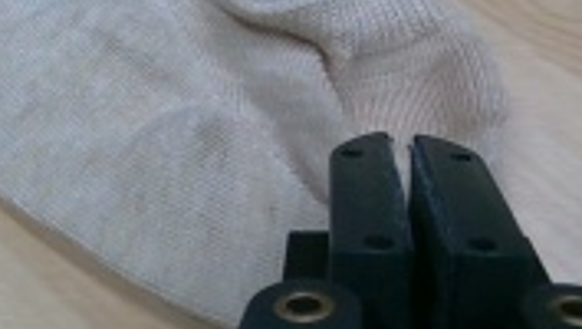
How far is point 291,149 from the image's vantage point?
104 millimetres

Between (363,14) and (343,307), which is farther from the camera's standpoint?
(363,14)

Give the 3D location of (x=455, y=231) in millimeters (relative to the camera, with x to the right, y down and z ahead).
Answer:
(18, 7, 75)

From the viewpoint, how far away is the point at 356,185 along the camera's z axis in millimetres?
85

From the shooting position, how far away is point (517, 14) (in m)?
0.139

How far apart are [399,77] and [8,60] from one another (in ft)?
0.201

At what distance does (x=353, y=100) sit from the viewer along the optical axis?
110 mm

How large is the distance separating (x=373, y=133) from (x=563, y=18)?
0.208 feet

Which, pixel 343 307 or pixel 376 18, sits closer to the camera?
pixel 343 307

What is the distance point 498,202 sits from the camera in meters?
0.081

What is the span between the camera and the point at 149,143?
0.103 meters

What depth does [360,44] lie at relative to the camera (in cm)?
11.2

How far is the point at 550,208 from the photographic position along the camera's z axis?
0.383ft

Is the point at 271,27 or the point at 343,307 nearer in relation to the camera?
the point at 343,307

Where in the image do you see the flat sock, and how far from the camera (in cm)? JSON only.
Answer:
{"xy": [90, 24], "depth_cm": 11.9}

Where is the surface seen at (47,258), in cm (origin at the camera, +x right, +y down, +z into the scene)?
(-3.8, 1.5, 11.4)

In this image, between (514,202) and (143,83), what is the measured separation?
2.49 inches

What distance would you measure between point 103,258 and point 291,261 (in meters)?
0.036
